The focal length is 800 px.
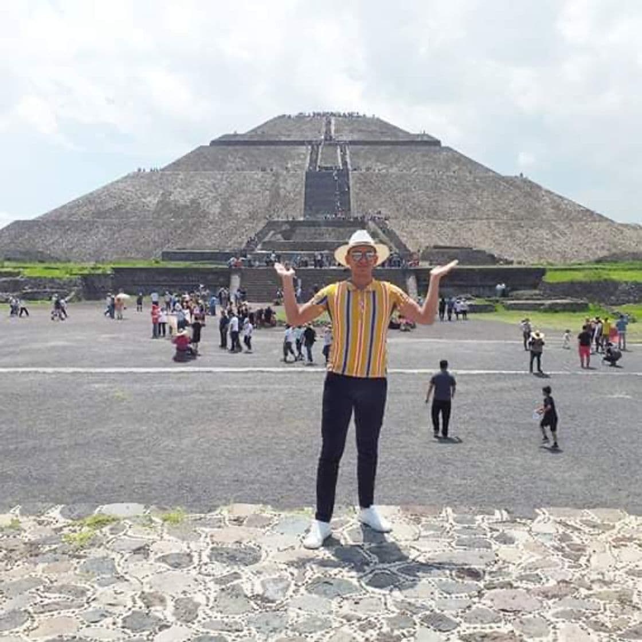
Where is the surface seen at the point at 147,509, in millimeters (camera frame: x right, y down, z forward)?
(-1177, 1282, 5465)

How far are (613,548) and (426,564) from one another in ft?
3.97

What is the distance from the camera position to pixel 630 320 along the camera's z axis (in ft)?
94.0

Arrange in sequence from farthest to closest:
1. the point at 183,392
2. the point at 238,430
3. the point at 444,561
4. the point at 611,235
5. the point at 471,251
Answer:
the point at 611,235, the point at 471,251, the point at 183,392, the point at 238,430, the point at 444,561

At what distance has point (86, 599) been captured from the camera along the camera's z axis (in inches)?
162

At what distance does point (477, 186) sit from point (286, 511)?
6065 centimetres

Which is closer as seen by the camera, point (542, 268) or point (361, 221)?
point (542, 268)

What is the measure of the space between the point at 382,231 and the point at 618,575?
4444 cm

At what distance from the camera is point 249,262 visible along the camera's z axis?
3925 cm

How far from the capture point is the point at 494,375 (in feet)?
48.9

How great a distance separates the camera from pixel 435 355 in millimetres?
17734

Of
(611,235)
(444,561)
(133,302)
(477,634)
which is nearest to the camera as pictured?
(477,634)

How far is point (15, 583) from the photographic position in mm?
4305

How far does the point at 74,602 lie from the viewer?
4.07 meters

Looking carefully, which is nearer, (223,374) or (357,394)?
(357,394)

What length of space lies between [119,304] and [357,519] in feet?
76.1

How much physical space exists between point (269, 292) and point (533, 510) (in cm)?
2962

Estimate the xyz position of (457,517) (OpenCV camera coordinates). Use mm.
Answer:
(923, 1329, 5434)

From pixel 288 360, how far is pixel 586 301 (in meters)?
21.3

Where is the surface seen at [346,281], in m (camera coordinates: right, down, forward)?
(0.15, -0.24, 4.82)

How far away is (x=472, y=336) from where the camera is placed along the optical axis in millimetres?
22406

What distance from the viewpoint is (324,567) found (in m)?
4.52

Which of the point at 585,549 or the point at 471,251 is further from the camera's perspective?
the point at 471,251
